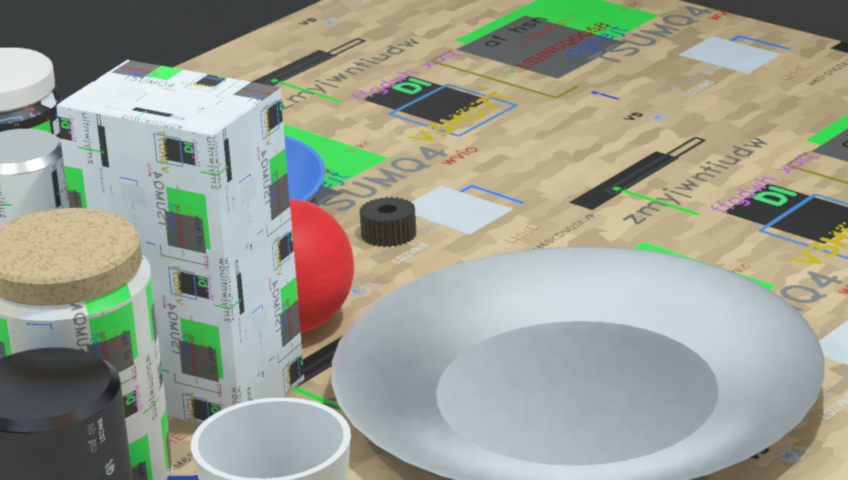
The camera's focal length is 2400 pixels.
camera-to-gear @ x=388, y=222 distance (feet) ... 4.8
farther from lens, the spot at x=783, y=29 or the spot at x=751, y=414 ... spot at x=783, y=29
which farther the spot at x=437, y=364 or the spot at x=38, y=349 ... spot at x=437, y=364
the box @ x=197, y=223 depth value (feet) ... 4.0
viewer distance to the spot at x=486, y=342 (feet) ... 4.4
